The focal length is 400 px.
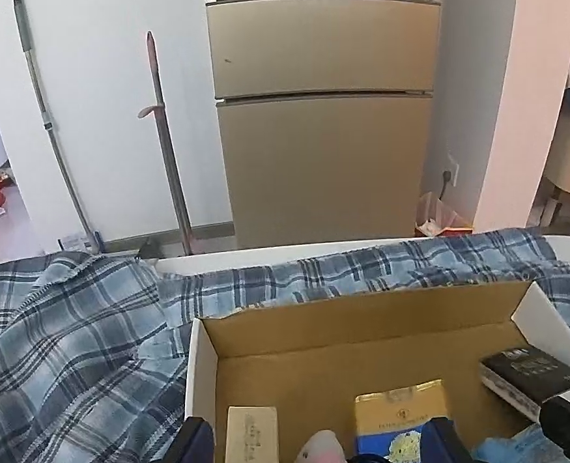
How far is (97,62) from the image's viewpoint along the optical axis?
1218mm

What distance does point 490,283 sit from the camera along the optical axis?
0.817ft

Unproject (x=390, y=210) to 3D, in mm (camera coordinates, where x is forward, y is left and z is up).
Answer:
(1082, -288, 63)

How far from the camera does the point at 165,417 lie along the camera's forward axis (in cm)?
21.3

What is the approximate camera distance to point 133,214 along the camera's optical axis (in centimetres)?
158.3

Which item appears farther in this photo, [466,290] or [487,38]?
[487,38]

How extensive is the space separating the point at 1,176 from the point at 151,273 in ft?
10.236

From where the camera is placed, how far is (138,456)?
18.7 cm

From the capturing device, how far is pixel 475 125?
115.4 cm

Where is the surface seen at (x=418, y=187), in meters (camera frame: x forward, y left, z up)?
(1.047, -0.357, 0.130)

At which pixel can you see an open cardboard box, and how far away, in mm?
(200,401), 195 mm

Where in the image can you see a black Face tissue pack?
(529, 378)

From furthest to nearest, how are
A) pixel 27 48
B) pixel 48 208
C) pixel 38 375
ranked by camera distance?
pixel 48 208, pixel 27 48, pixel 38 375

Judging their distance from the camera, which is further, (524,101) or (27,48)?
(27,48)

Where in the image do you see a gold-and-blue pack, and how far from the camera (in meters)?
(399, 440), 0.173 meters

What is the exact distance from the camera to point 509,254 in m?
0.344

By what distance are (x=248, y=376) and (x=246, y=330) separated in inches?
1.16

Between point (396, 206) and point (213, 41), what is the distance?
64.1cm

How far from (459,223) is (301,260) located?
105.8cm

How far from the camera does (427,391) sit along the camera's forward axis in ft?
0.632
